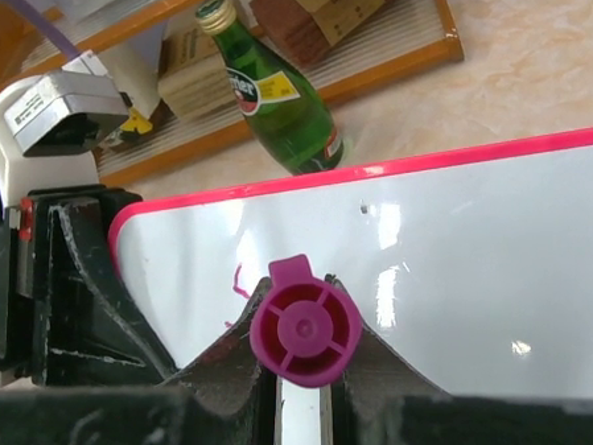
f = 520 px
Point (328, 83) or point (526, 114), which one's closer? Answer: point (526, 114)
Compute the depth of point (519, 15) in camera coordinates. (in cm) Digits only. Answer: 48.8
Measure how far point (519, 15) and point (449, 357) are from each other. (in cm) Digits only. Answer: 42.2
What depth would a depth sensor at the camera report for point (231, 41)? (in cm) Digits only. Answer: 39.5
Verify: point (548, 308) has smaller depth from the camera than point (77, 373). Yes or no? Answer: yes
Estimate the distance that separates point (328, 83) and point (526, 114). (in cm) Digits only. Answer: 20.5
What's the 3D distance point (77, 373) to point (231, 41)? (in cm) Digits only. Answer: 25.6
